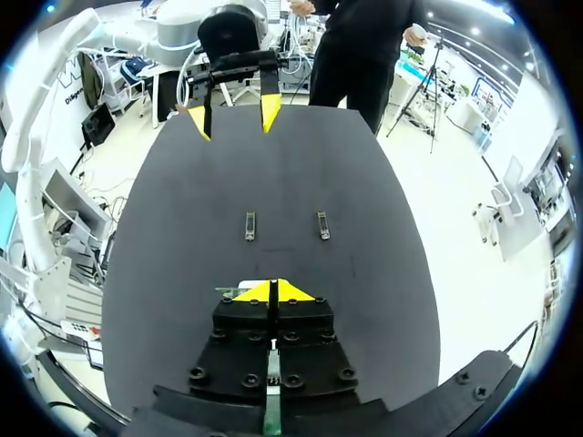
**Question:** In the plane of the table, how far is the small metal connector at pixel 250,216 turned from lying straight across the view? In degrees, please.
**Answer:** 89°

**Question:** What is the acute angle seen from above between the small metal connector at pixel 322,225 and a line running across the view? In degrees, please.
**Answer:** 83°

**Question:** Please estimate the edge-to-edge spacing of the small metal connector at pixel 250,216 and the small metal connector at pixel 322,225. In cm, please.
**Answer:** 11.0cm

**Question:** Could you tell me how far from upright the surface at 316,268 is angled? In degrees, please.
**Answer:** 90°

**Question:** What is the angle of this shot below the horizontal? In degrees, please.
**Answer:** 61°

